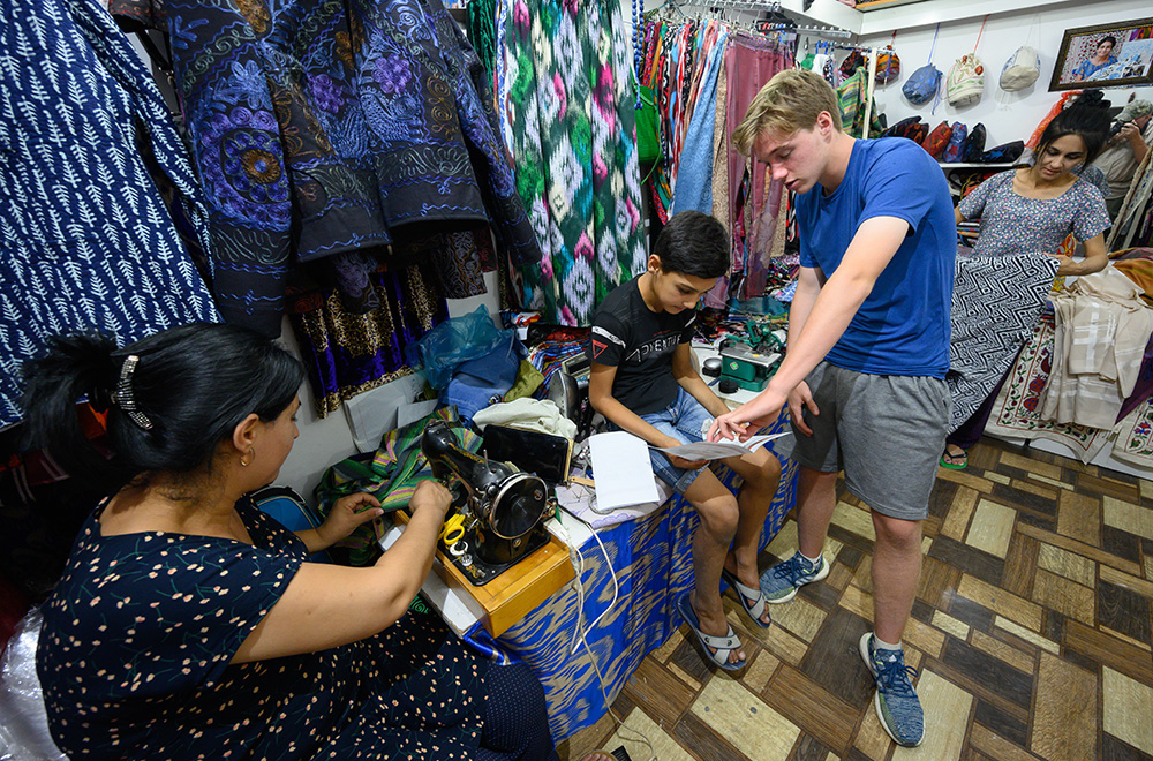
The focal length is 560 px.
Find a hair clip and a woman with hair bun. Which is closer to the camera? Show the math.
Hair clip: pixel (127, 394), depth ≈ 72.4 cm
Woman with hair bun: pixel (1041, 221), depth ≈ 191.8 cm
Comparison: 72.4 < 191.8
Answer: hair clip
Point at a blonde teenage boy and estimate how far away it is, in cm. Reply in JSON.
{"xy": [857, 352], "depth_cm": 123.3}
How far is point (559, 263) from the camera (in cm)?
154.4
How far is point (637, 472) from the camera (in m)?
1.254
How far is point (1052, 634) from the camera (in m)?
1.479
